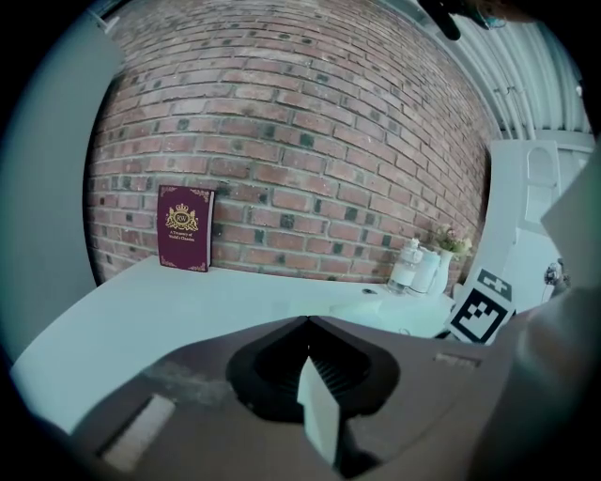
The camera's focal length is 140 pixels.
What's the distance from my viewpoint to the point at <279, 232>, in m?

Approx. 0.399m.

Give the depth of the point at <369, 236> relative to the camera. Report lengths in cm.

Approx. 46.2cm.

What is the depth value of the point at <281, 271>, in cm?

Approx. 43.2cm.

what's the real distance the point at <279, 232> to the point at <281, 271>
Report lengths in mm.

Approx. 122mm.

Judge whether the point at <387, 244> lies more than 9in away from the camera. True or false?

True.

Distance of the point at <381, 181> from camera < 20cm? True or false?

False.

